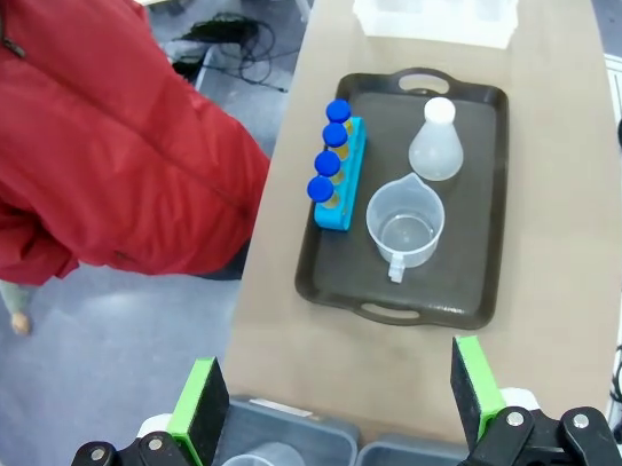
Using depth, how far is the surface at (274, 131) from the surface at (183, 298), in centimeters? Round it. 82 centimeters
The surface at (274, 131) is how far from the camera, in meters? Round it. 1.78 meters
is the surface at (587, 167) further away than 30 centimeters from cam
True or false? true
